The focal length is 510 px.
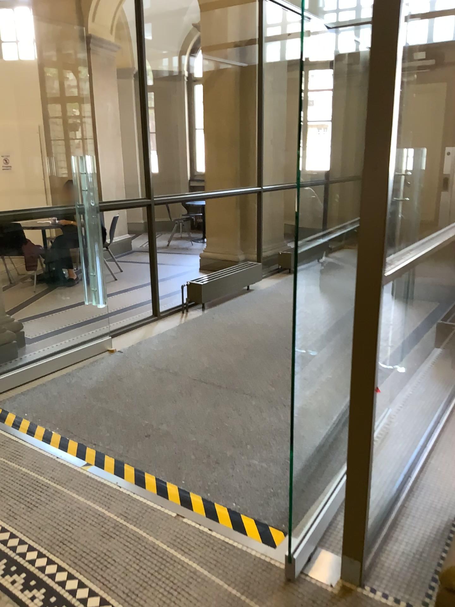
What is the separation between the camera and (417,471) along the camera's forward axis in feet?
8.16

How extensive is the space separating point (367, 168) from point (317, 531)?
4.79ft

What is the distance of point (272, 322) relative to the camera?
478 cm

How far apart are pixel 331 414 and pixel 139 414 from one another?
117 cm

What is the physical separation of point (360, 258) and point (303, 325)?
3.21 meters

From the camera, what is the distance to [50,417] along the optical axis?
10.1 feet

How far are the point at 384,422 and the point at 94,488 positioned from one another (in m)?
1.66

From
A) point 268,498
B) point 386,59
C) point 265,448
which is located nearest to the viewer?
point 386,59

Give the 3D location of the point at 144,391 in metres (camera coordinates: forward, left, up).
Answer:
(3.41, 0.57, -0.60)

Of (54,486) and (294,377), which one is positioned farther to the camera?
(294,377)

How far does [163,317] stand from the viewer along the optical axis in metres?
4.94

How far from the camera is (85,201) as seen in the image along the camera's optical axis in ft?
12.5

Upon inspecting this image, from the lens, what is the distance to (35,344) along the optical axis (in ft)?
14.0

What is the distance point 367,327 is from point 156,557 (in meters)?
1.24

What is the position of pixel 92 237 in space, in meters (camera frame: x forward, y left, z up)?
(3.86, 1.04, 0.49)

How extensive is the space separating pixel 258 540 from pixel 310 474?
0.54 meters

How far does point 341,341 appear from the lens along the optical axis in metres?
4.28

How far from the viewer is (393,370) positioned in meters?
3.71

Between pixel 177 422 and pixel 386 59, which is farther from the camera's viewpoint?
pixel 177 422

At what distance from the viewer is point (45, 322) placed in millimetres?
4812

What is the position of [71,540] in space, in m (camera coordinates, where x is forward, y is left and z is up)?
(2.08, 0.65, -0.98)

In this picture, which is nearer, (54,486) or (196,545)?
(196,545)

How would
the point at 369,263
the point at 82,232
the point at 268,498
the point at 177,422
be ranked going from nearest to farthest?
the point at 369,263 → the point at 268,498 → the point at 177,422 → the point at 82,232
